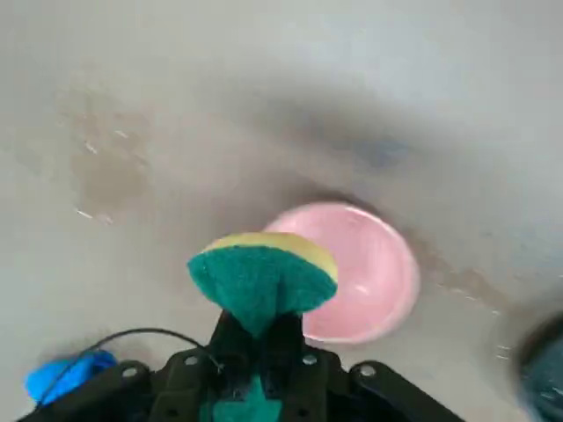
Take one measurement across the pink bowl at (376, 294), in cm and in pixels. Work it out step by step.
Actual size ≈ 12.9 cm
Edge pixels: (324, 202), (374, 337)
Size in the image = √((374 - 324)² + (337 - 202)²) = 144 px
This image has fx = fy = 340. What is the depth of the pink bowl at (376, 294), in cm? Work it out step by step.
Depth = focal length × actual size / size in the image = 340 × 12.9 / 144 = 30.5 cm
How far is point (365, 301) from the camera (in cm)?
32.9
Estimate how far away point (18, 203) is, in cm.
39.2
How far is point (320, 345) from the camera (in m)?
0.39
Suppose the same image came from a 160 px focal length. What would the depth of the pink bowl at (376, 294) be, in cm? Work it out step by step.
Depth = focal length × actual size / size in the image = 160 × 12.9 / 144 = 14.3 cm
